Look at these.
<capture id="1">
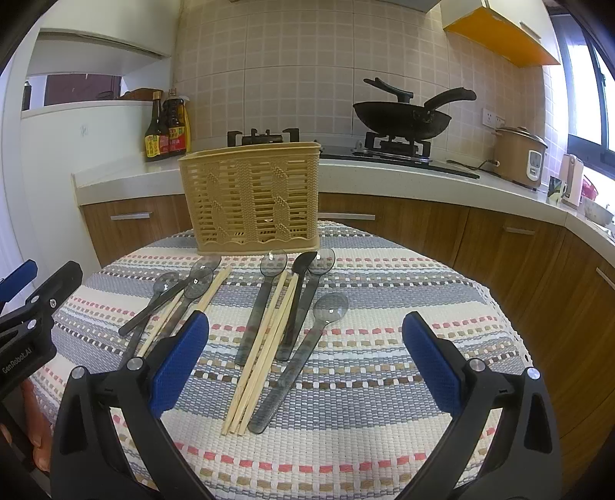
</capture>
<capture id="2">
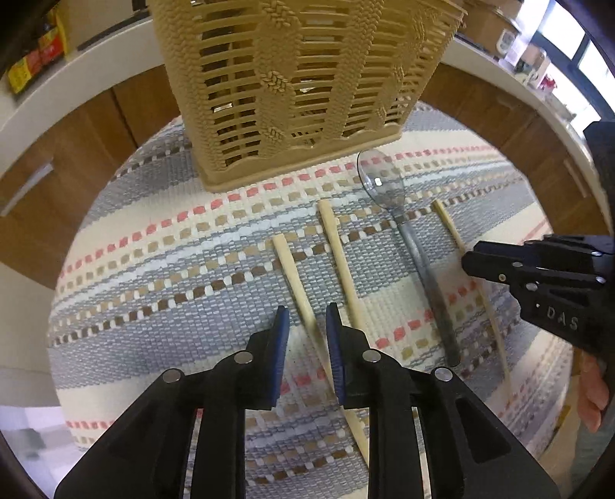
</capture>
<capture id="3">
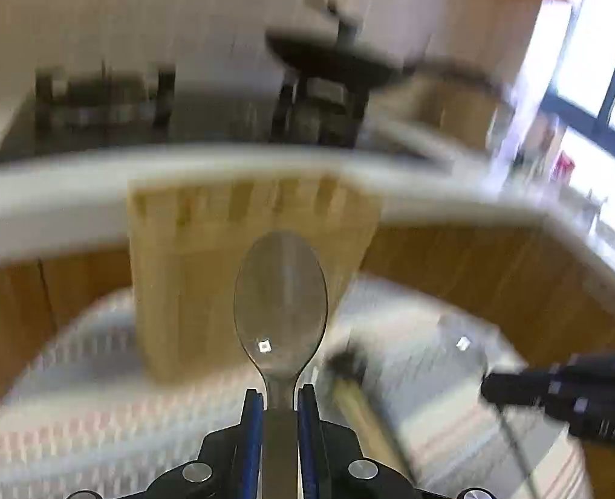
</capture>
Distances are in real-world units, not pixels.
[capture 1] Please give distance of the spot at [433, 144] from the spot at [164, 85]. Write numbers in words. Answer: one hundred twenty-six centimetres
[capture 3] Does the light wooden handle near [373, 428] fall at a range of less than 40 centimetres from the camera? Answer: yes
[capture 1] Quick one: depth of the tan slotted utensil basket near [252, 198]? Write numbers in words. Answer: twenty-nine centimetres
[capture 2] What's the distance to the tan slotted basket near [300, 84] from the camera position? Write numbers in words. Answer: ten centimetres
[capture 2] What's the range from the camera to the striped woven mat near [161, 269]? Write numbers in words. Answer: thirteen centimetres
